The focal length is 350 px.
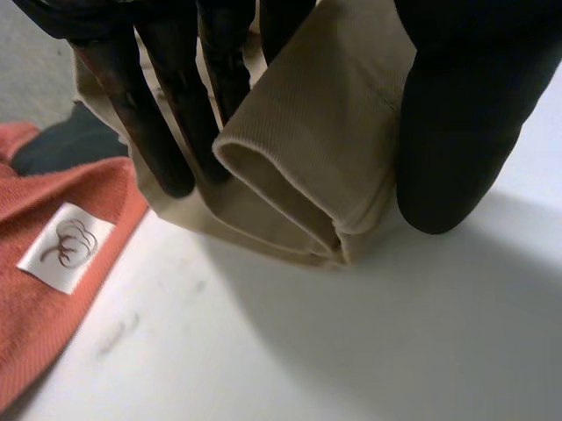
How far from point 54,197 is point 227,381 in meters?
0.164

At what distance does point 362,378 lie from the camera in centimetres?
10.6

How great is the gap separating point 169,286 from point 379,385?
10.5 centimetres

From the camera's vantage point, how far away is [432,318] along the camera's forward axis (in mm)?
111

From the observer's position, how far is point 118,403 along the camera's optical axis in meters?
0.137

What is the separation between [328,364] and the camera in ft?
0.366

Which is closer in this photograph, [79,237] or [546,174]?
[546,174]

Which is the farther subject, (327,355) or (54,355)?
(54,355)

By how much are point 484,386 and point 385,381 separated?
27mm

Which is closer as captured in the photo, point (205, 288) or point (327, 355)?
point (327, 355)

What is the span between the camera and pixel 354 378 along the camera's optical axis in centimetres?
10.7

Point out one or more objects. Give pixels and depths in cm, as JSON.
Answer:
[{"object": "white label", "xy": [64, 246], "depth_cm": 19.9}]

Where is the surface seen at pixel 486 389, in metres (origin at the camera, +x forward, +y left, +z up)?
(0.096, -0.057, -0.050)

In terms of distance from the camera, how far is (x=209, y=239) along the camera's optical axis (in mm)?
173

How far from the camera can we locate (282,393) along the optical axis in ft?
0.366

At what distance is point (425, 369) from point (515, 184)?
0.077 metres

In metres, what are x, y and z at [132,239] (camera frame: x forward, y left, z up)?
(0.208, 0.090, -0.016)

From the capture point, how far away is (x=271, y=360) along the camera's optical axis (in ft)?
0.394
